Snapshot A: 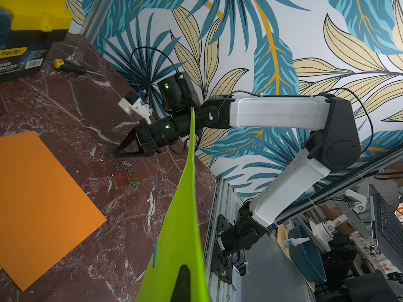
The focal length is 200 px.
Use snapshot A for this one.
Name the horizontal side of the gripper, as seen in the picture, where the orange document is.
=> Left
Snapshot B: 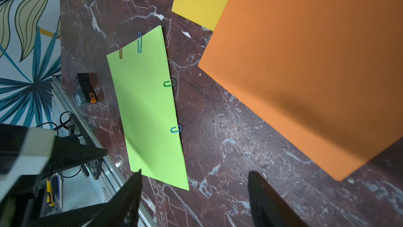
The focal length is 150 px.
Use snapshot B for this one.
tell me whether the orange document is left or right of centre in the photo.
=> Right
